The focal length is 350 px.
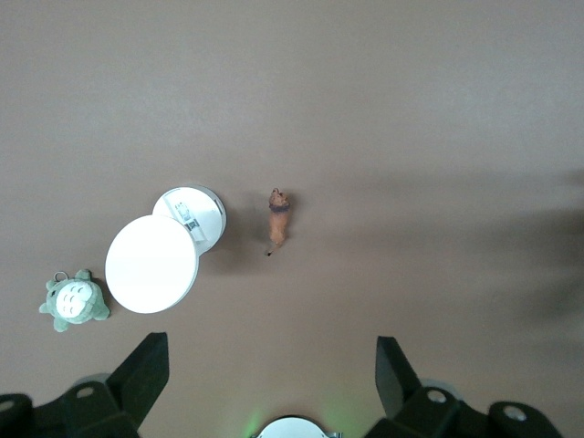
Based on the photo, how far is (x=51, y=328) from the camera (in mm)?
674

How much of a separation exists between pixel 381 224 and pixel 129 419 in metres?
0.57

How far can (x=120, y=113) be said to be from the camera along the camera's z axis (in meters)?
0.58

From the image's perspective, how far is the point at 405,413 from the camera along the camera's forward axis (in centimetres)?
9.6

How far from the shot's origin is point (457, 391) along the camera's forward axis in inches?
27.58

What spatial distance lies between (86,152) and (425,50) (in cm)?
58.8

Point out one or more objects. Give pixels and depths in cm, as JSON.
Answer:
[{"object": "grey-green toy", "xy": [76, 301], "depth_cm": 59.3}]

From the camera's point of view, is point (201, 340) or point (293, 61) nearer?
point (293, 61)

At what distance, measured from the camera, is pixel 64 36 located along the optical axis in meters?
0.56

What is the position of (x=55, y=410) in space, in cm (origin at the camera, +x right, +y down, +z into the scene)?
(-6.9, 5.4, 10.2)

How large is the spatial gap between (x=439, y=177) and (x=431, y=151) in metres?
0.05

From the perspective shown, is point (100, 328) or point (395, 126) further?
point (100, 328)

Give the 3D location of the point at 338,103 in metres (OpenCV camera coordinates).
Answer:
(0.071, -0.196, 0.581)

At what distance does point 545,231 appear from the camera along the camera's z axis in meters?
0.63

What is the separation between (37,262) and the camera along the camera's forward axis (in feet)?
2.11

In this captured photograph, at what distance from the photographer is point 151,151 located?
59.9 centimetres

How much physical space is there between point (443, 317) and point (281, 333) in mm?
309

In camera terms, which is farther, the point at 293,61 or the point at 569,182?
the point at 569,182
